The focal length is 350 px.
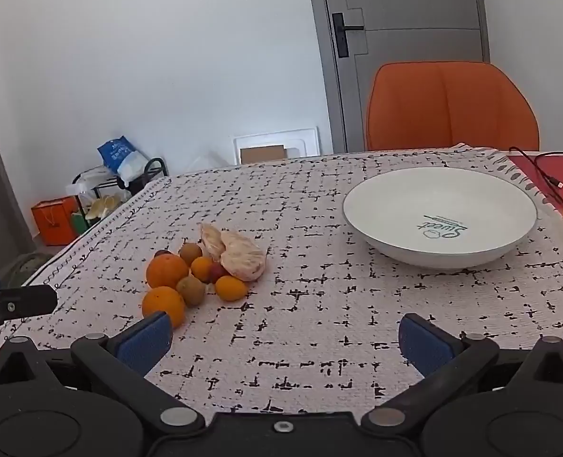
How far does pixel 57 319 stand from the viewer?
1.021ft

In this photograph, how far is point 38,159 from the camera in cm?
217.6

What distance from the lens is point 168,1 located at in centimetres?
158.8

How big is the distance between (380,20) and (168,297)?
1.714 meters

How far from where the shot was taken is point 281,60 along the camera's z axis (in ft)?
5.480

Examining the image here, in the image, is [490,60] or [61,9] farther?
[61,9]

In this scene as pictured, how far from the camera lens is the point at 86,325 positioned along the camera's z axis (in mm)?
303

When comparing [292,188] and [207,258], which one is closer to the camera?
[207,258]

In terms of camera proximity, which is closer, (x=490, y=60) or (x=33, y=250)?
(x=490, y=60)

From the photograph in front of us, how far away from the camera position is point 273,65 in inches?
66.51

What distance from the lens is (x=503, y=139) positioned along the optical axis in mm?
757

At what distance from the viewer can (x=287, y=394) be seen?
0.694ft

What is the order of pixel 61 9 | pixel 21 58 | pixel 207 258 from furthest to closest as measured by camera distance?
pixel 21 58
pixel 61 9
pixel 207 258

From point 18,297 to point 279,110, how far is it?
1.765 m

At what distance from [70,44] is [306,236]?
2277 millimetres

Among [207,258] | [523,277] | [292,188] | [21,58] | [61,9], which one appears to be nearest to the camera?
[523,277]

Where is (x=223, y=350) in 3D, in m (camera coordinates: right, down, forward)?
(-0.045, 0.093, 0.257)

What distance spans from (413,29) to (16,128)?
109.61 inches

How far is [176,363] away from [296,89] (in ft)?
5.574

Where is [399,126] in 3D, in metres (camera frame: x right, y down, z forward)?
(0.280, -0.244, 0.790)

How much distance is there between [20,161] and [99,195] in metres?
0.948

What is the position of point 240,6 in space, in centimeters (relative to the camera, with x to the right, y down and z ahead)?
(-21.4, -114.4, 156.5)

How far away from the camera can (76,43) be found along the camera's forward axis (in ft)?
5.733
